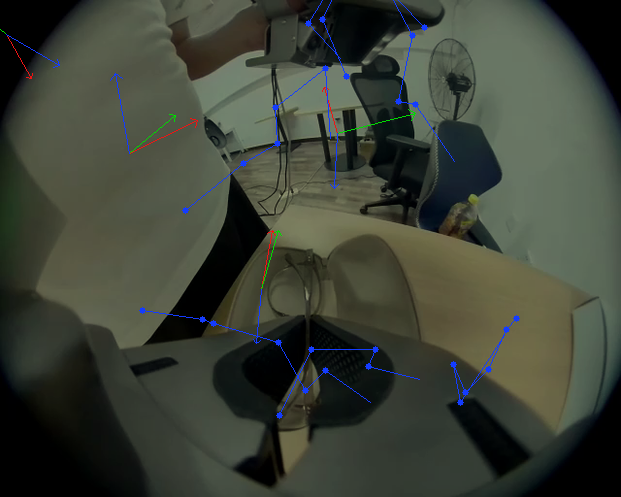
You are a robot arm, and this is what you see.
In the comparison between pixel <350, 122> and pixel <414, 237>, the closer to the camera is pixel <414, 237>.
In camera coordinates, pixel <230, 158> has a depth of 2.79 metres.
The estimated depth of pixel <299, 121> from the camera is 2.17 metres.
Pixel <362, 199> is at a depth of 1.29 metres.
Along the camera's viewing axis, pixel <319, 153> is 2.06 metres out.
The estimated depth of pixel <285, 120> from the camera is 1.98 metres.
